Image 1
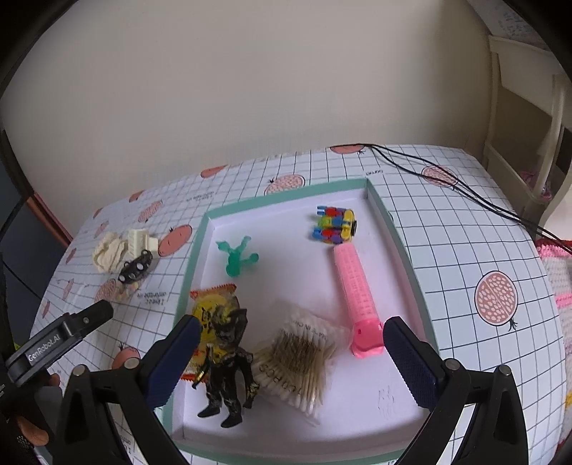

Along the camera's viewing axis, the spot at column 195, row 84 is thirty-four centimetres out.
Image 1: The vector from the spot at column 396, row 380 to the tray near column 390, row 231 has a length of fifteen centimetres.
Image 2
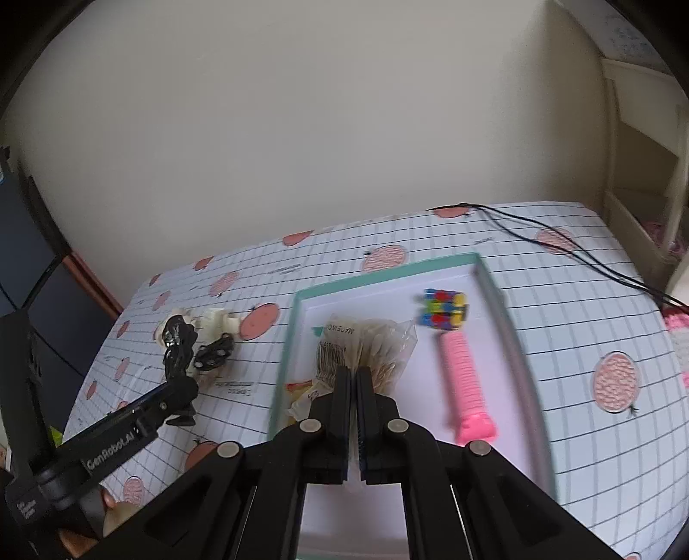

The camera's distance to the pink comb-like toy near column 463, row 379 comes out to twenty centimetres.
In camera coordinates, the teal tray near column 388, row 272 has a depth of thirty-one centimetres.
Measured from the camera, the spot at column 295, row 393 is twenty-four centimetres away.
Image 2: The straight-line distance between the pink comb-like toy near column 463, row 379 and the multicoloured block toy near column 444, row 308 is seven centimetres.
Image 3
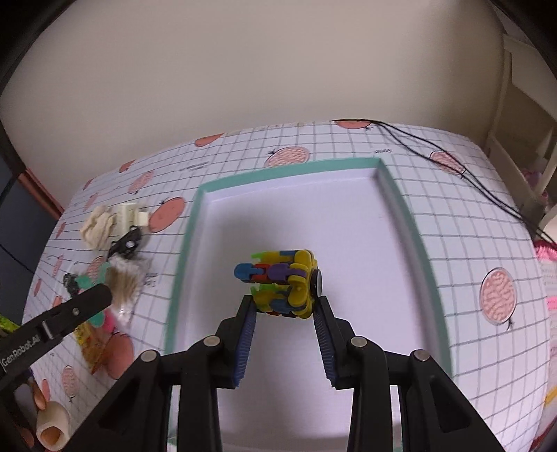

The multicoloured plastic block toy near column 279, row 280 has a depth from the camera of ten centimetres.
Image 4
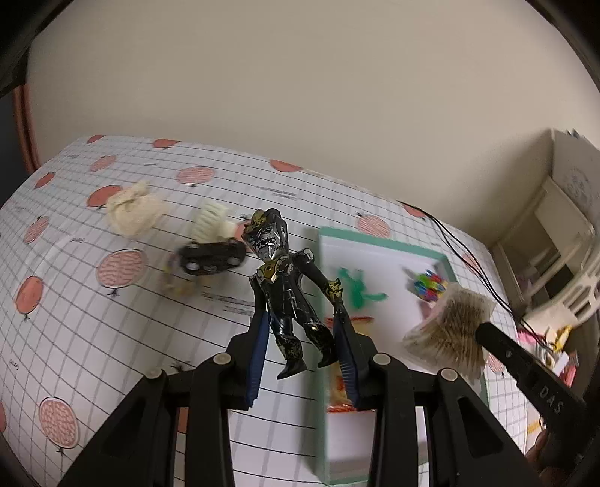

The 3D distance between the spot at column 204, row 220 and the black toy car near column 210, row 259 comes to five centimetres.
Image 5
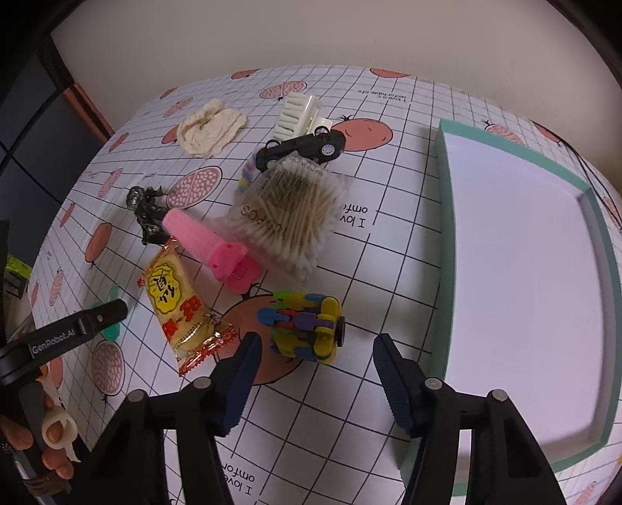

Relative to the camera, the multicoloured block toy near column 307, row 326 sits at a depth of eleven centimetres.
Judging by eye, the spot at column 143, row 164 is twenty-eight centimetres from the camera.
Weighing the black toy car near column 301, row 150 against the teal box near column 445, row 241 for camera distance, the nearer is the teal box.
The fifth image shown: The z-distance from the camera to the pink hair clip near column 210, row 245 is sixteen centimetres.
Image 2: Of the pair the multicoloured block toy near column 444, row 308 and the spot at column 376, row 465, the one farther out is the multicoloured block toy near column 444, row 308.
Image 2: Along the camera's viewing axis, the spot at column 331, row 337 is fifteen centimetres out.
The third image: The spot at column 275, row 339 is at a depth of seventeen centimetres.
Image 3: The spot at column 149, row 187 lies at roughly thirty-five centimetres from the camera.
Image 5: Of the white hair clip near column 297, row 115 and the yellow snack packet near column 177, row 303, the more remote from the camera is the white hair clip.
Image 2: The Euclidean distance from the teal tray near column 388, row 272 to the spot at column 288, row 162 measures thirty-one centimetres.
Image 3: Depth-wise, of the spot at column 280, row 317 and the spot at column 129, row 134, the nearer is the spot at column 280, row 317.
